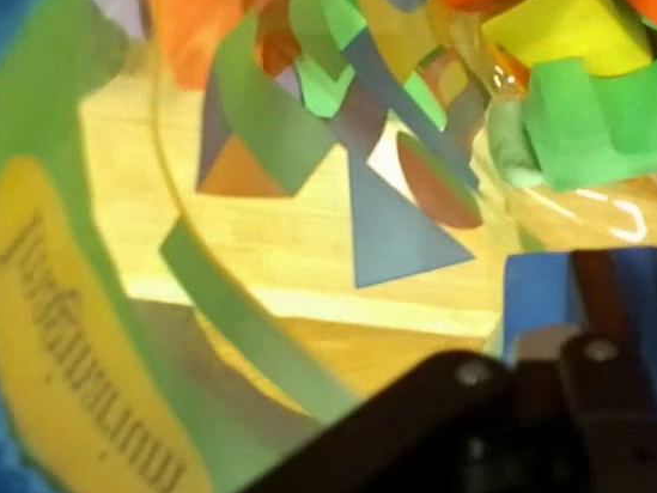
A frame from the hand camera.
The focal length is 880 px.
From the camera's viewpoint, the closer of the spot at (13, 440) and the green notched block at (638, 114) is the spot at (13, 440).
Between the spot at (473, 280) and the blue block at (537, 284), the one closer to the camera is the blue block at (537, 284).
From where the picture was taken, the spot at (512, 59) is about 30 cm away.
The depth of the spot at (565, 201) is 36 cm.
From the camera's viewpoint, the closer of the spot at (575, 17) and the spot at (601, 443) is the spot at (601, 443).
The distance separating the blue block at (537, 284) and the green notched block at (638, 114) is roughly 16 cm.
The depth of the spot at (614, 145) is 30 cm.
